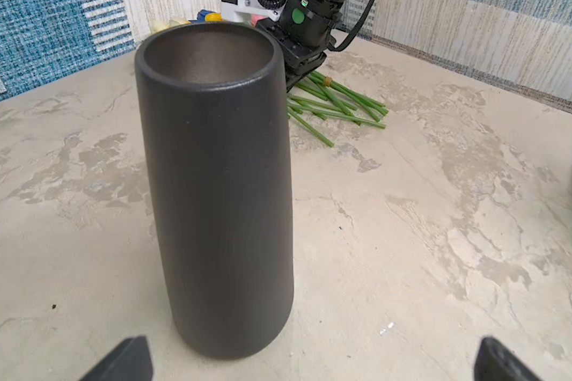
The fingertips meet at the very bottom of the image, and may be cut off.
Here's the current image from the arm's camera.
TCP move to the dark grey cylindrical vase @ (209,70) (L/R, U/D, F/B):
left: 5.3cm / up: 3.6cm / forward: 13.7cm
